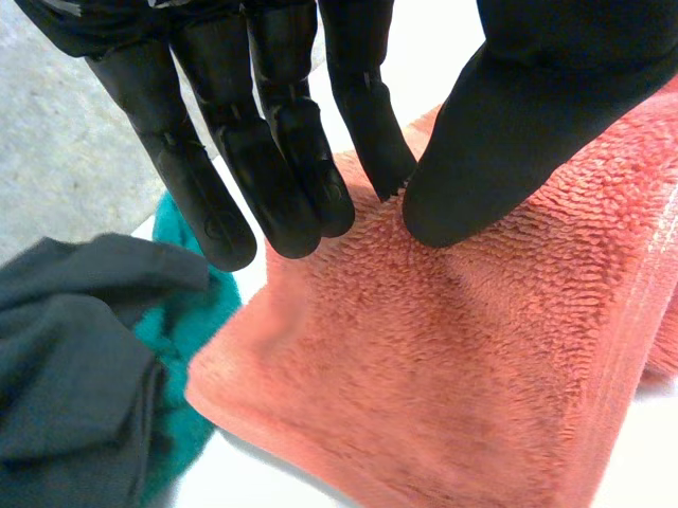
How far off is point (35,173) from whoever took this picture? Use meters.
About 0.549 meters.
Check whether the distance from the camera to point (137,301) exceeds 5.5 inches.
Yes.
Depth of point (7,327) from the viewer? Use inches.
About 9.7 inches.
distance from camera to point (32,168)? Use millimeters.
About 546 millimeters.
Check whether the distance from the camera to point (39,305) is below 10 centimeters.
No.
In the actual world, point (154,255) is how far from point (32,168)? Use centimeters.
About 40.1 centimeters.
